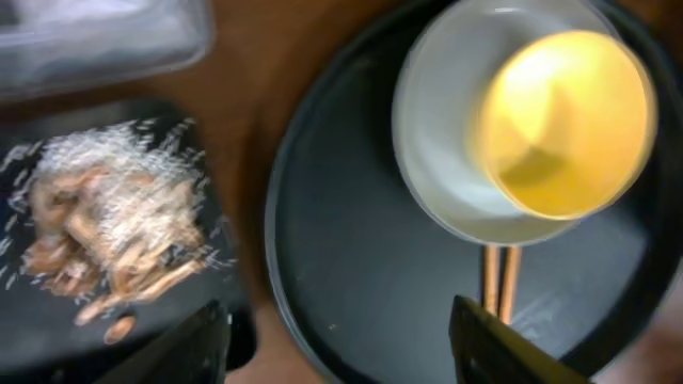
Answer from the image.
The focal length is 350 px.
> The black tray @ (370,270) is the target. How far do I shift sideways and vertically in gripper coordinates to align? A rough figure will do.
2 centimeters right, then 11 centimeters down
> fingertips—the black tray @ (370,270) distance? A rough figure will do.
approx. 19 centimeters
